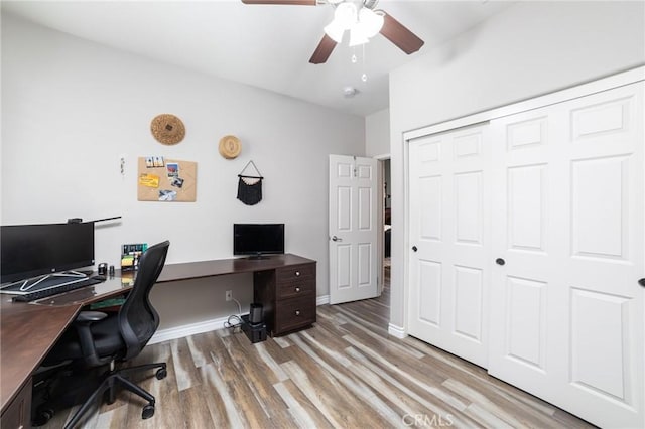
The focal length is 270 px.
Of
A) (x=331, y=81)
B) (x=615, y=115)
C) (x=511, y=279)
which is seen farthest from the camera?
(x=331, y=81)

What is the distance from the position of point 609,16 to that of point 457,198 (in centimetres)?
139

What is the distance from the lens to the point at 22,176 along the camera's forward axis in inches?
83.0

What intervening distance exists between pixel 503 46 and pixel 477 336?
2.31 metres

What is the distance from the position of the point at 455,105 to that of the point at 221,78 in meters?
2.46

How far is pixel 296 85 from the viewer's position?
3.15 meters

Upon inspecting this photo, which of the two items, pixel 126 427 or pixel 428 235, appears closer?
pixel 126 427

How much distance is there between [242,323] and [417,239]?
208 centimetres

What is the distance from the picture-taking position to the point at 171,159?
2.71m

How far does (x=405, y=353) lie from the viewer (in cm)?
243

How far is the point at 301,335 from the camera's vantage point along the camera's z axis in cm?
277

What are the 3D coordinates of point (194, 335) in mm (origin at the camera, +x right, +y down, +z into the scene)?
(-1338, 1265, 2770)

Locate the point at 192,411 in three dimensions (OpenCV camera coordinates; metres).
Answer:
(-0.84, 1.28, 1.73)

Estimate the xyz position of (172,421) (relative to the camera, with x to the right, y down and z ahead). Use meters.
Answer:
(-0.93, 1.28, 1.64)

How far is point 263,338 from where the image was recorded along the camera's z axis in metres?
2.66

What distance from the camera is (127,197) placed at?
251 cm

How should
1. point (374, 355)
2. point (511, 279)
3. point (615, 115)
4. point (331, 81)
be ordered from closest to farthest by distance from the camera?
point (615, 115), point (511, 279), point (374, 355), point (331, 81)

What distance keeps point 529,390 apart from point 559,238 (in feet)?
3.62

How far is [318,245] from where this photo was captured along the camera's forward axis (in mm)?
3744

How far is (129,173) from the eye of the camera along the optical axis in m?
2.53

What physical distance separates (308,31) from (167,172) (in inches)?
73.9

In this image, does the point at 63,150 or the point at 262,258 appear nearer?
the point at 63,150
